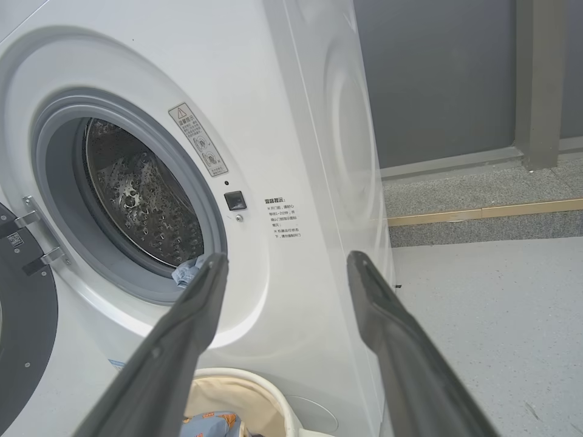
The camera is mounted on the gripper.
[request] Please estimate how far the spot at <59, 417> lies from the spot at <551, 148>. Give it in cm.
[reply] approx 165.5 cm
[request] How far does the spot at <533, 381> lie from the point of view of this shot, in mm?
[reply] Estimated at 531 mm.
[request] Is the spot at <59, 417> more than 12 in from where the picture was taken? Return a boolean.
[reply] True
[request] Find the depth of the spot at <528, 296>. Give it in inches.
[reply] About 27.4 in from the camera.
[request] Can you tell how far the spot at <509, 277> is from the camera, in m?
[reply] 0.763 m, roughly.
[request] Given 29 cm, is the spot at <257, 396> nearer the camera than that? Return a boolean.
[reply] False
